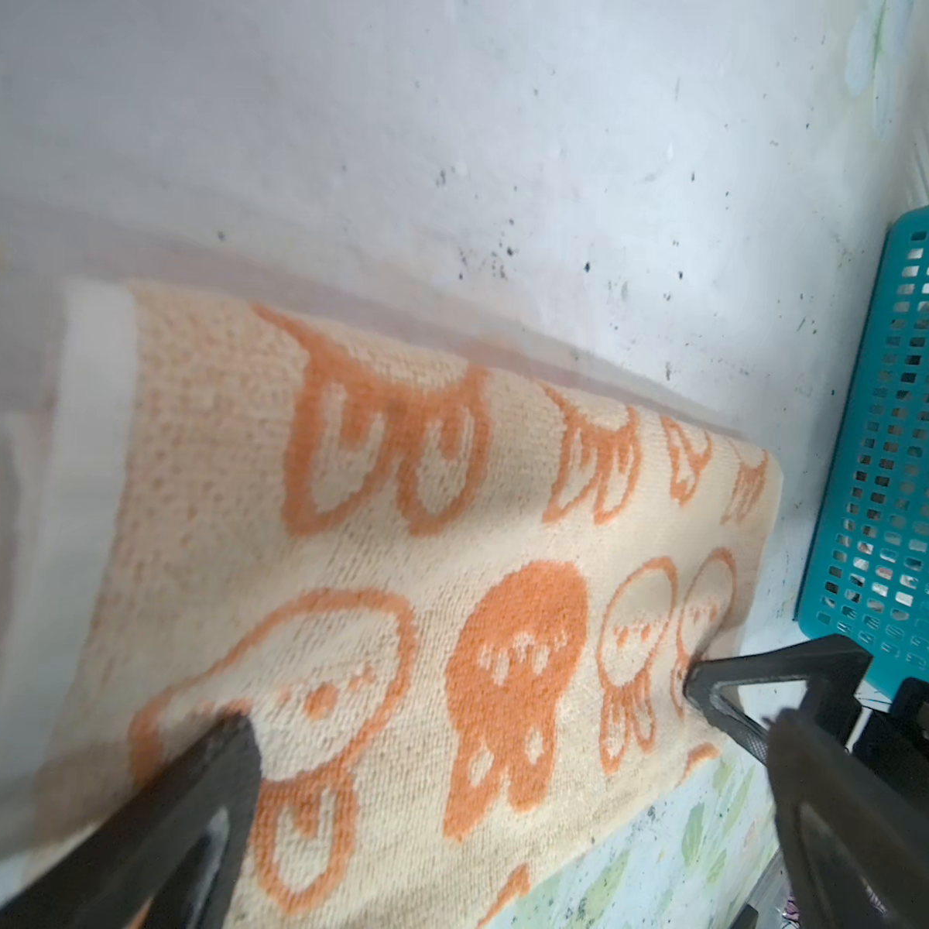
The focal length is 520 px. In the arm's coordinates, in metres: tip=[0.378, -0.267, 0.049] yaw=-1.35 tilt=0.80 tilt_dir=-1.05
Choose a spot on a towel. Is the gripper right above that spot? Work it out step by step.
Towel: pixel (375, 543)
Where the gripper would land: (423, 677)
Offset right in the picture ≈ -0.011 m
Offset up in the picture ≈ 0.033 m
Picture right, in the arm's axes = (cos(yaw), sin(yaw)) = (cos(-1.35), sin(-1.35)) = (0.219, -0.976)
Picture up, in the arm's axes = (-sin(yaw), cos(yaw)) = (0.976, 0.219)
Move = offset right × picture right + offset up × picture up = -0.011 × (0.219, -0.976) + 0.033 × (0.976, 0.219) = (0.030, 0.018) m
New position = tip + move = (0.378, -0.267) + (0.030, 0.018) = (0.408, -0.249) m
Length of the move = √(0.030² + 0.018²) = 0.035 m
Lined up (within 0.02 m)? 0.035 ≥ 0.02, so no
